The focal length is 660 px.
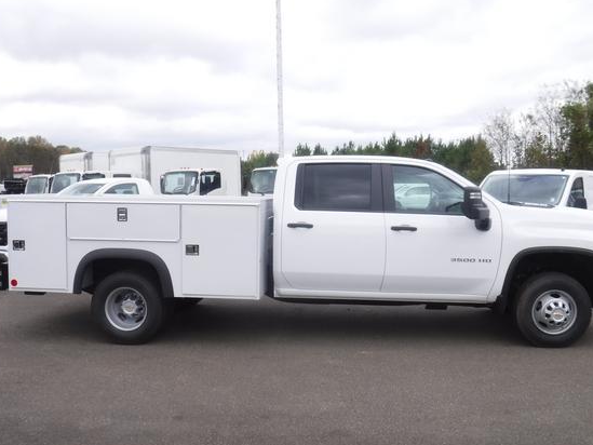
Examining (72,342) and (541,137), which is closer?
(72,342)

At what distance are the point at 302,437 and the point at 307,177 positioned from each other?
3217mm

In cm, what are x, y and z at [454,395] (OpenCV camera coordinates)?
(129, 142, 534)

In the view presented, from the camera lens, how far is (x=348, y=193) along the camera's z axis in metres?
6.98

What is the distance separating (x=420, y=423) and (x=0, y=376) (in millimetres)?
3771

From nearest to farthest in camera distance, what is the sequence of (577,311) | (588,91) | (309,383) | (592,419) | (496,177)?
(592,419) < (309,383) < (577,311) < (496,177) < (588,91)

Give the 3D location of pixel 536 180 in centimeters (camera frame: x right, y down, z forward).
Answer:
(436, -76, 1190)

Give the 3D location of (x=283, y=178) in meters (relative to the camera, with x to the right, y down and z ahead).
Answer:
(-0.14, -0.47, 7.08)

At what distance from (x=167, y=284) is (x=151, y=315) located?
1.34 feet

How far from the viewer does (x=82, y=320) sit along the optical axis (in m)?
8.33

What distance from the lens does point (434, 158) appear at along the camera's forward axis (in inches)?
1672

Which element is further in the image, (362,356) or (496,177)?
(496,177)

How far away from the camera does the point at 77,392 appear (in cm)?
550

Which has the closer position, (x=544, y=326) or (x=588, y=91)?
(x=544, y=326)

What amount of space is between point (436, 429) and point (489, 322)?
380 centimetres

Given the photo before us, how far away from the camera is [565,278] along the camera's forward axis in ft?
22.3

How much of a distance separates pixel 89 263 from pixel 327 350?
2.66m

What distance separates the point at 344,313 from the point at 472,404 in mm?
3621

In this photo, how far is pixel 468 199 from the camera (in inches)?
255

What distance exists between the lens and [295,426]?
4721 millimetres

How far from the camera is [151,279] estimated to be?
7.13 metres

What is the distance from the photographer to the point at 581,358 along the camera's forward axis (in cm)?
649

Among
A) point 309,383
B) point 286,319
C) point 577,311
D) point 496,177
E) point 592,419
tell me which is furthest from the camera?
point 496,177
